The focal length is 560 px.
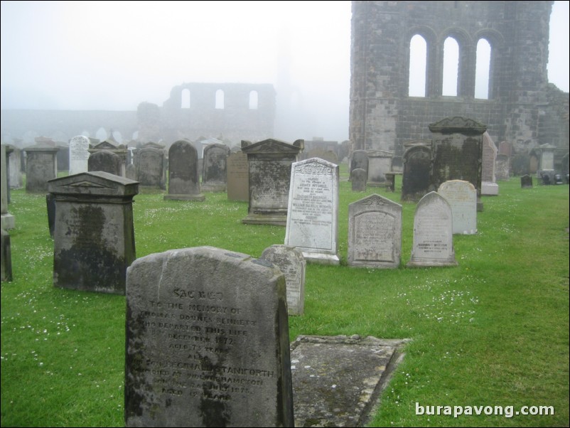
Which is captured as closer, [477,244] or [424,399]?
[424,399]

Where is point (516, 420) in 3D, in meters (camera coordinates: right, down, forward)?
(1.45, 1.29, 3.50)

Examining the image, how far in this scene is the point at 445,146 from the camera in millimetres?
13898

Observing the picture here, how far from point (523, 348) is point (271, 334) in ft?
8.86

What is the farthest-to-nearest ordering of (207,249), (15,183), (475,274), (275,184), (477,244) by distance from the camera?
(15,183) → (275,184) → (477,244) → (475,274) → (207,249)

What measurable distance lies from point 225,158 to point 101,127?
1806 inches

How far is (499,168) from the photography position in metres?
23.5

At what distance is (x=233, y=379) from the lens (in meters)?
3.07

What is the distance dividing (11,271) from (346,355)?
4.14m

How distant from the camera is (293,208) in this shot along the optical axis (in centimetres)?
876

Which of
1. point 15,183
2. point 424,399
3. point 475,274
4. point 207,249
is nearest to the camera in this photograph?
point 207,249

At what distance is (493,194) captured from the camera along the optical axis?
57.6ft

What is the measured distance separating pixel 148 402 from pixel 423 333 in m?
3.00

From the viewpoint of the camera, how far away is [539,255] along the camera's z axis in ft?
23.5

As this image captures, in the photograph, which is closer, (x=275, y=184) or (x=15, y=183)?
(x=275, y=184)

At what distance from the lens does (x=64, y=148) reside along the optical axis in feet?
86.9

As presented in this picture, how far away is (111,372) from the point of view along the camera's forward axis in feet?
14.5

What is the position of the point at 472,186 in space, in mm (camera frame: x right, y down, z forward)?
(3574, -520, 10633)

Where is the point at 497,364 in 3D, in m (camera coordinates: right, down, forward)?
(1.68, 1.19, 4.41)

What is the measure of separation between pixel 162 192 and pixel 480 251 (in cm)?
1086

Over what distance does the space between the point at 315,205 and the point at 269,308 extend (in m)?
5.74

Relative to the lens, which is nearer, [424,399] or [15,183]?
[424,399]

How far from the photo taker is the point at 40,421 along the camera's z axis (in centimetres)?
360
